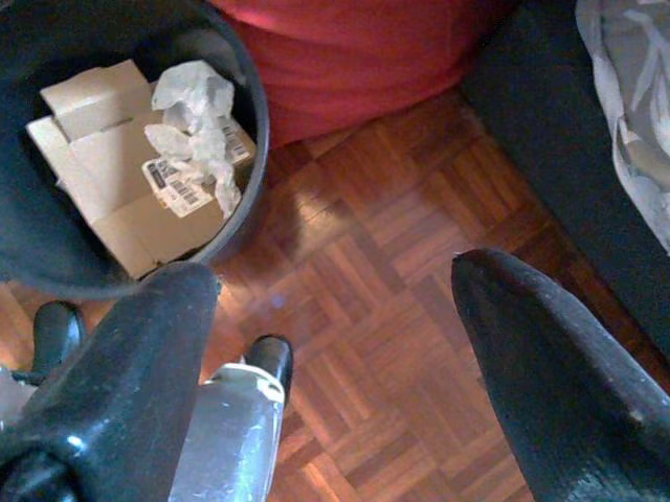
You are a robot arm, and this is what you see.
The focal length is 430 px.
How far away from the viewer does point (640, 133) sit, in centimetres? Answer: 39.3cm.
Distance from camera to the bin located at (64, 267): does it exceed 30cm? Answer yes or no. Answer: Yes
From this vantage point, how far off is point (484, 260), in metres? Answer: Somewhere near 0.090m.
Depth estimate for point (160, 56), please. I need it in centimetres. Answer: About 46.0cm.
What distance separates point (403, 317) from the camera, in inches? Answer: Depth: 25.4in.
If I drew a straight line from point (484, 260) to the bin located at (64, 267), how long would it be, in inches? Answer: Roughly 17.2in in a straight line.
